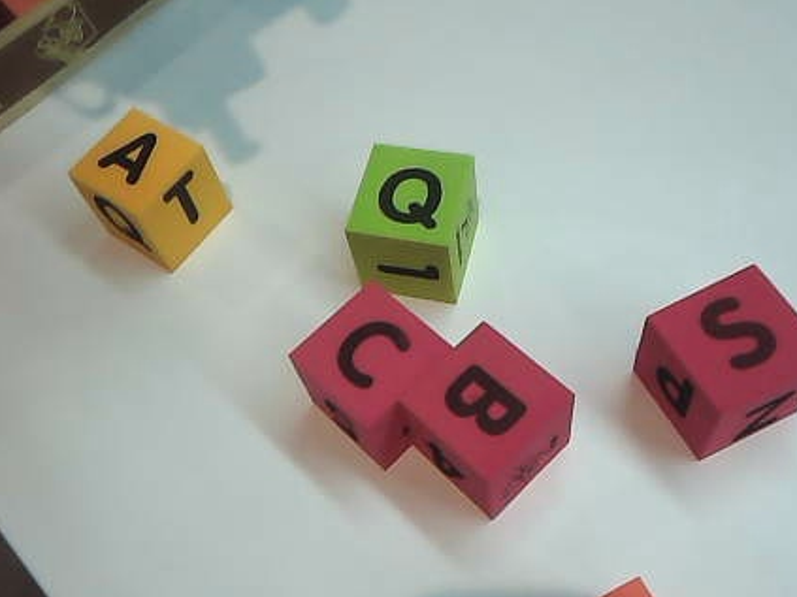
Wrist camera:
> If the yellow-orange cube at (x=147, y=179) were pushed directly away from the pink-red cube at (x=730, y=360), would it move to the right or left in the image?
Left.
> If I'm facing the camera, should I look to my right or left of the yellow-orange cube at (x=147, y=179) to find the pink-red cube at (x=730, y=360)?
Left.
